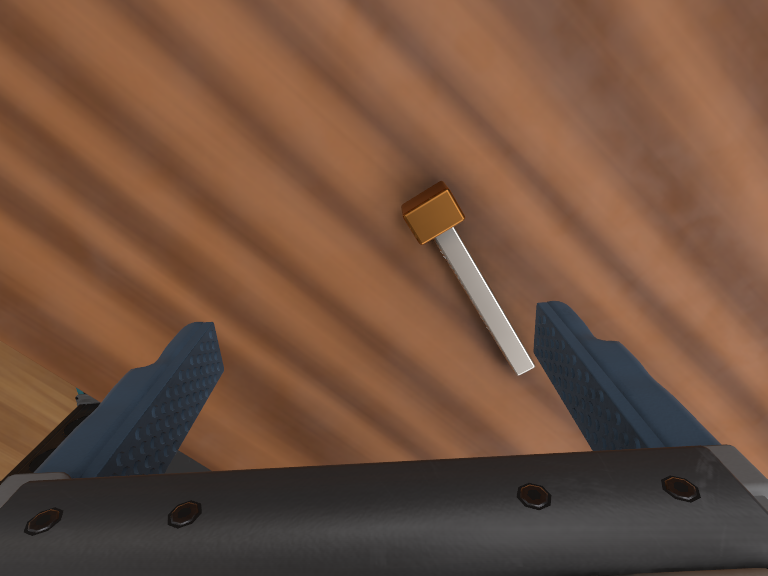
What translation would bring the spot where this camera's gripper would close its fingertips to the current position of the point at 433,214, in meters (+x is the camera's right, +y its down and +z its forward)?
(0.028, -0.055, 0.077)

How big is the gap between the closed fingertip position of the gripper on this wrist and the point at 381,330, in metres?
0.13

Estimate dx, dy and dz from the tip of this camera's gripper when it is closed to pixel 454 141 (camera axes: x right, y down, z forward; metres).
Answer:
(0.041, -0.097, 0.090)

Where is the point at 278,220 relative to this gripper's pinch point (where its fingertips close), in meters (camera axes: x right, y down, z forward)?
(-0.059, -0.056, 0.106)

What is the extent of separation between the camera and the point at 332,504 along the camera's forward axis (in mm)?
67

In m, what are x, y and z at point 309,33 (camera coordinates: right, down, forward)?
(-0.038, -0.129, 0.234)

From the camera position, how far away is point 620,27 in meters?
0.23

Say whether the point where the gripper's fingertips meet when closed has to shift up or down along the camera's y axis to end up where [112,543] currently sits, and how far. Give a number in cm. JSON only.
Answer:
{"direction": "down", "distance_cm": 1.8}

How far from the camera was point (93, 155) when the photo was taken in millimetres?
256

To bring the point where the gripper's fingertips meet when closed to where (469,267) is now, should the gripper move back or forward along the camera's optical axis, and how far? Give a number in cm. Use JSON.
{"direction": "forward", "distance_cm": 10.2}

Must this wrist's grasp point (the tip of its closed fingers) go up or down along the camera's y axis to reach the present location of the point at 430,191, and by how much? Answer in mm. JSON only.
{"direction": "up", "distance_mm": 69}

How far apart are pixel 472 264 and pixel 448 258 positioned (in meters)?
0.01

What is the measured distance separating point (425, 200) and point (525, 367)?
0.415ft

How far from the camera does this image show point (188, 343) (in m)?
0.14

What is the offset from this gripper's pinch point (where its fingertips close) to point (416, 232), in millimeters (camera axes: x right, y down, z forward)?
(20, -46, 80)

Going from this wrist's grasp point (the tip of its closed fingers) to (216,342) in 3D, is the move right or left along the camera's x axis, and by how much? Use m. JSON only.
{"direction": "left", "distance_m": 0.056}

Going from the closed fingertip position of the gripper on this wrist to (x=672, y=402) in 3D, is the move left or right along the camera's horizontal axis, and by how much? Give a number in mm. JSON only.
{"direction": "right", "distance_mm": 67}

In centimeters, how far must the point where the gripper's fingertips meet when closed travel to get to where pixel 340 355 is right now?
14.4

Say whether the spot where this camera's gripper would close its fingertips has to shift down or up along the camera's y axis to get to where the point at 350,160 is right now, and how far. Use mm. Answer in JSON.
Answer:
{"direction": "up", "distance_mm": 88}
